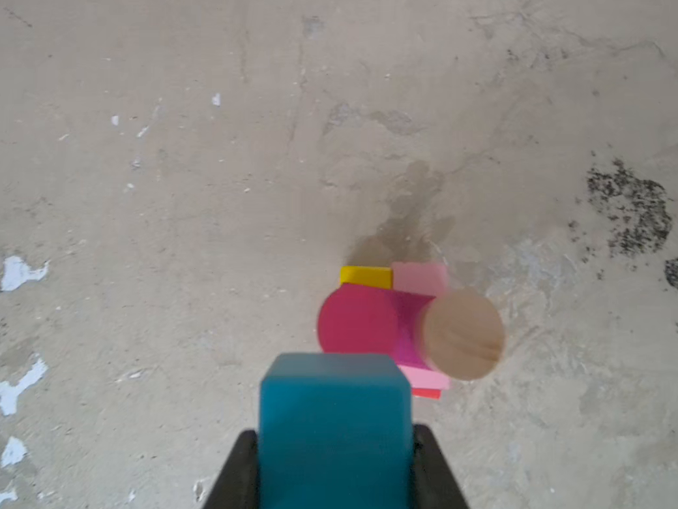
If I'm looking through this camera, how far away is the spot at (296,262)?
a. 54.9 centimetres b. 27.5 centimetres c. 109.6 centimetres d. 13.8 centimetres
b.
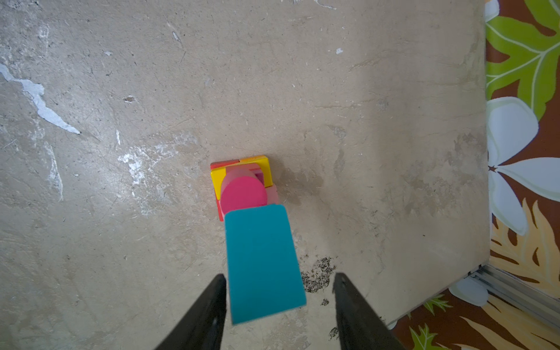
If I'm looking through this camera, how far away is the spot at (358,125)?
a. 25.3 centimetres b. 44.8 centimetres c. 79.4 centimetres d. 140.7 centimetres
a.
